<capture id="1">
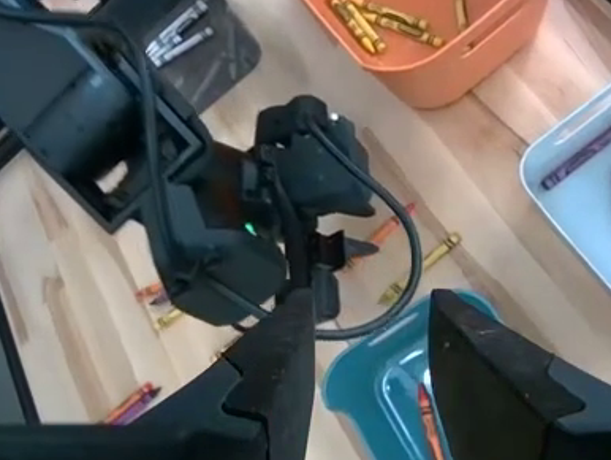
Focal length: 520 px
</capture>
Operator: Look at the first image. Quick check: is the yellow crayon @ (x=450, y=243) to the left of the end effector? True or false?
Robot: false
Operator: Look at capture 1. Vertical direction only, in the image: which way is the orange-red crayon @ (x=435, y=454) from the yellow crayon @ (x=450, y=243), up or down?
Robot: down
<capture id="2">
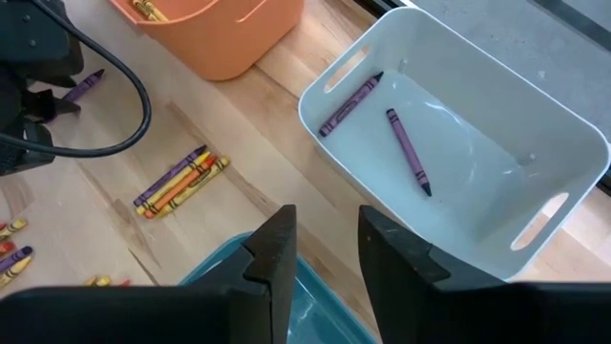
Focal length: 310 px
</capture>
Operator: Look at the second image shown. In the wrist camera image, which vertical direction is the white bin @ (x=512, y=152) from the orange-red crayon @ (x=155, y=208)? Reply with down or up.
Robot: up
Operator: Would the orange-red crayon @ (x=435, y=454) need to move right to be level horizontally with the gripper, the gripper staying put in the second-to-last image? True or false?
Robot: false
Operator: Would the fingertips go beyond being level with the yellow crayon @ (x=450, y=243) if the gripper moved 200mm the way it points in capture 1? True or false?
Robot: false
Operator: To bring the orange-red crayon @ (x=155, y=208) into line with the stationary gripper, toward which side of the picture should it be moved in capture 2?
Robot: right
